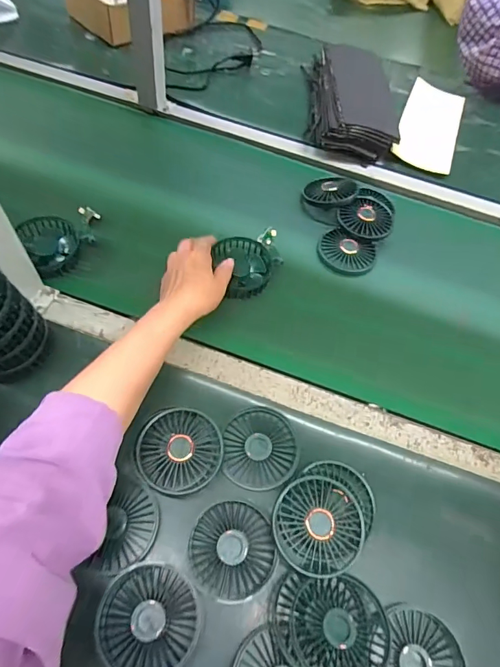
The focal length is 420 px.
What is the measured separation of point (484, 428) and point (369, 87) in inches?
24.16

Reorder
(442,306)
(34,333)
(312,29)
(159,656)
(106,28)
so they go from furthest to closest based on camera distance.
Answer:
(312,29)
(106,28)
(442,306)
(34,333)
(159,656)

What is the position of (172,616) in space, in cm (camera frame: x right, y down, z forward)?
(-7.0, 25.6, 38.3)

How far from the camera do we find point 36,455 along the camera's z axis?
31.0cm

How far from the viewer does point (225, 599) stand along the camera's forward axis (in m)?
0.396

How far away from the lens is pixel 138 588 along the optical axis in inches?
15.08

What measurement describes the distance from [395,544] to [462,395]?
346 millimetres

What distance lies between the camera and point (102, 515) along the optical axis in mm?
351

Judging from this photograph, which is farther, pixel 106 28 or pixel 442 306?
pixel 106 28

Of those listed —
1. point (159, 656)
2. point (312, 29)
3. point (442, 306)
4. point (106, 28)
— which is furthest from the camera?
point (312, 29)

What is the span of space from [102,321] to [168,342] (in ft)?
0.449

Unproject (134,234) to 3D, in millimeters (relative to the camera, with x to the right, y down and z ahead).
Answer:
(-168, -145, 616)

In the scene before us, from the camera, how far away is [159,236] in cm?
64.3

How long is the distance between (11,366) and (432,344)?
0.615m

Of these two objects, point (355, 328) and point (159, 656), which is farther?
point (355, 328)

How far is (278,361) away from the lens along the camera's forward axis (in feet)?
2.410

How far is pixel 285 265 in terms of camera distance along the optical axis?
0.699 m

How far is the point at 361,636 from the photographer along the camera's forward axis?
37.0 cm

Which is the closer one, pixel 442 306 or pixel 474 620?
pixel 474 620

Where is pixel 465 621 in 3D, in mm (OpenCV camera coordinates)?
(204, 273, 401)

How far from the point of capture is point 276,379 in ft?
1.671

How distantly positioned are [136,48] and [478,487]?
0.763m

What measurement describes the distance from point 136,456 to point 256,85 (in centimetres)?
74.2
